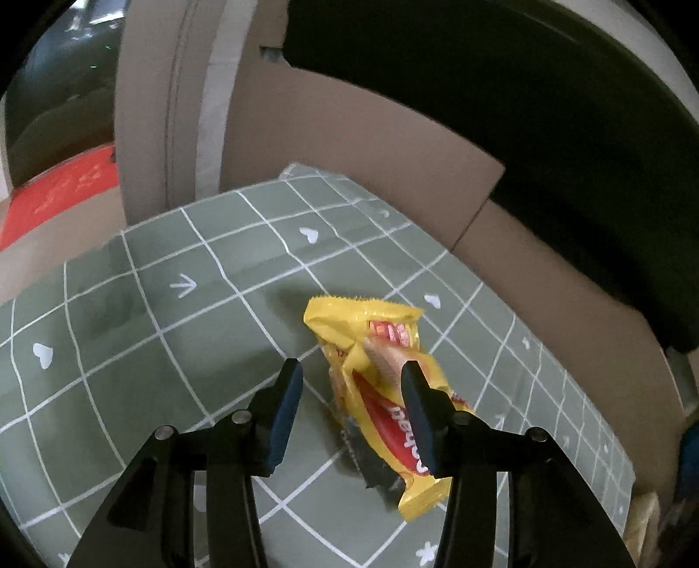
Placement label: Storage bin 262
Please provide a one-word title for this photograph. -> Gripper
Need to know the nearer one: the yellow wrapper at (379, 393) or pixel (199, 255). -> the yellow wrapper at (379, 393)
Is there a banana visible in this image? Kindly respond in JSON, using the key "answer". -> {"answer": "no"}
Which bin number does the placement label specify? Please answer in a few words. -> Storage bin 262
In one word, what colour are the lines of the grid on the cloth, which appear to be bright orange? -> White
